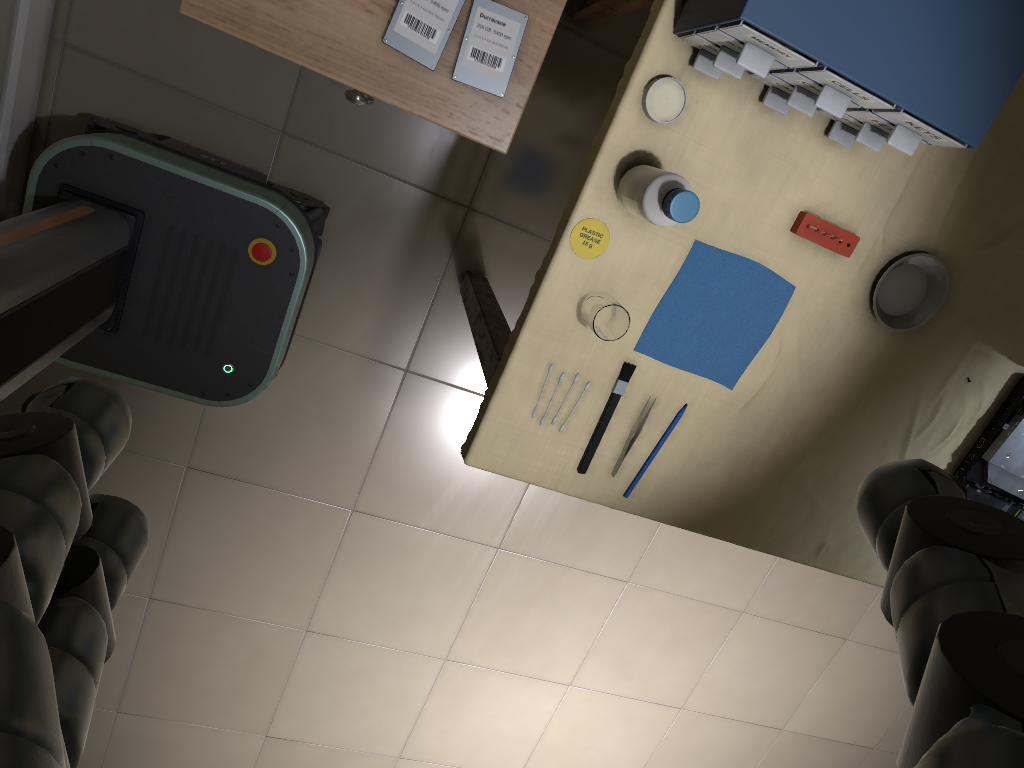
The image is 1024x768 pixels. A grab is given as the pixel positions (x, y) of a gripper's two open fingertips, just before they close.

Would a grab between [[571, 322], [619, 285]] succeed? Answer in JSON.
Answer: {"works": true}

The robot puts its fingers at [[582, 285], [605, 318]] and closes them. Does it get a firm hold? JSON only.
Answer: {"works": true}

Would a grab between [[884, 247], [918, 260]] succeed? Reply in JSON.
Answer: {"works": false, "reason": "finger_hits_object"}

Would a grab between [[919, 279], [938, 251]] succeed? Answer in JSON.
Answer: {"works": true}

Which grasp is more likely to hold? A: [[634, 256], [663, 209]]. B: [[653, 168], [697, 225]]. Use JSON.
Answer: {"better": "B", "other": "finger_hits_object"}

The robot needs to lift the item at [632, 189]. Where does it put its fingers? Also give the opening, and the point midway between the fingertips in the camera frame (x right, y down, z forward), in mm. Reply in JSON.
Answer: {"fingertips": [[648, 239], [684, 158]], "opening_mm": 81, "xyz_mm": [149, -178, 658]}

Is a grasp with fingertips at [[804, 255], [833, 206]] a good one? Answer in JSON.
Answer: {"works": true}

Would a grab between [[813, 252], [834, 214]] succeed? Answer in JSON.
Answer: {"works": true}

